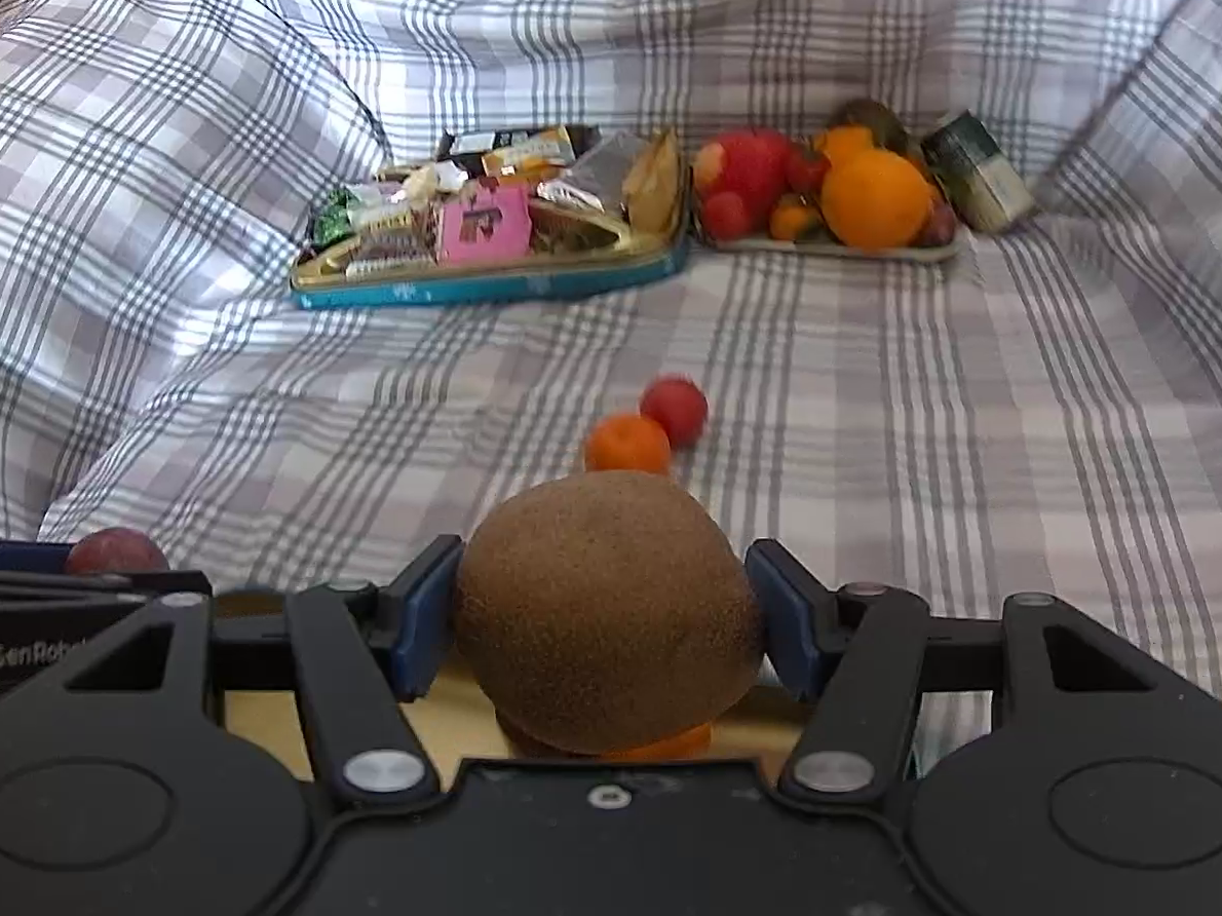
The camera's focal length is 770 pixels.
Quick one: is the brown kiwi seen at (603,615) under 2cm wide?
No
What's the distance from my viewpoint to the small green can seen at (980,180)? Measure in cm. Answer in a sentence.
The small green can seen at (980,180) lies at roughly 52.6cm from the camera.
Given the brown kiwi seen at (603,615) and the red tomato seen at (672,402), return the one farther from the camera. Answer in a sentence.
Between the brown kiwi seen at (603,615) and the red tomato seen at (672,402), the more distant from the lens is the red tomato.
